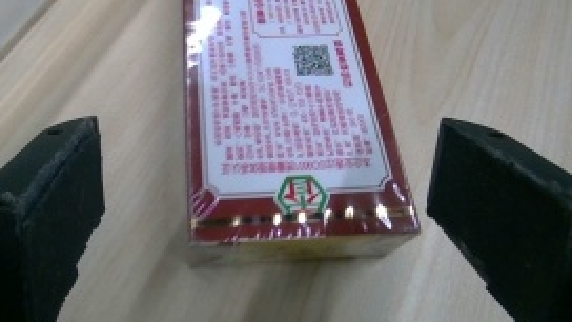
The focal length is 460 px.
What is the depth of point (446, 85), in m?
0.170
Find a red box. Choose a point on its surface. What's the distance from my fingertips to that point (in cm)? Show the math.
Where the fingertips would meet: at (266, 146), depth ≈ 11.4 cm
Red box: at (287, 78), depth ≈ 13.6 cm
Ahead = object depth - fingertip depth = 13.6 - 11.4 = 2.2 cm
Right of the fingertips ≈ 0.8 cm
Down from the fingertips ≈ -1.9 cm
Total distance = √(ahead² + right² + down²) = √(2.2² + 0.8² + (-1.9)²) = 3.0 cm
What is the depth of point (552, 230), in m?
0.068
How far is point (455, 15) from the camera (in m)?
0.187
